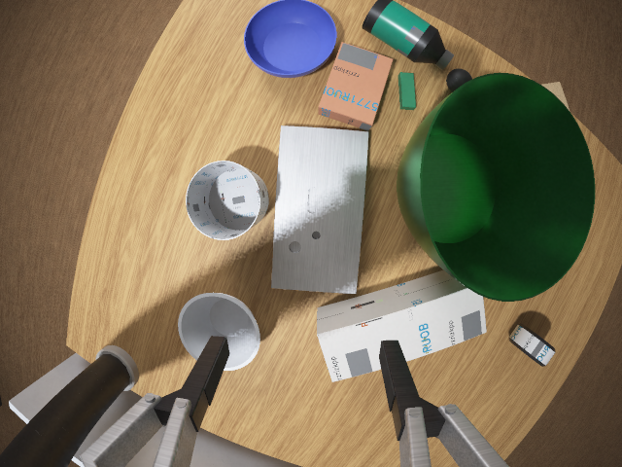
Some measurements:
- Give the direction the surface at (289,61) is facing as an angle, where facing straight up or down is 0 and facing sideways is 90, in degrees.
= 0
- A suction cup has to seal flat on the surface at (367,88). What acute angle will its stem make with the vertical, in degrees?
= 0
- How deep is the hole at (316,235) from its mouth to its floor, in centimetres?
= 1.5
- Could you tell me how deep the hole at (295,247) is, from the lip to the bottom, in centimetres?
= 0.8
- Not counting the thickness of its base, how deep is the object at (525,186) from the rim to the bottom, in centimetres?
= 17.7
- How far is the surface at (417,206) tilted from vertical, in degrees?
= 1
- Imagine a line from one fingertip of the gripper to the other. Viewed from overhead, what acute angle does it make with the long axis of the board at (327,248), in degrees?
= 86
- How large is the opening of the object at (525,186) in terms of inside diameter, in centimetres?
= 21.1
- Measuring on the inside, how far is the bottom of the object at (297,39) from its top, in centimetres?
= 3.6
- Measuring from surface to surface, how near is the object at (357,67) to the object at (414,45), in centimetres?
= 2.3
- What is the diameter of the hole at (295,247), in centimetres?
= 1.6
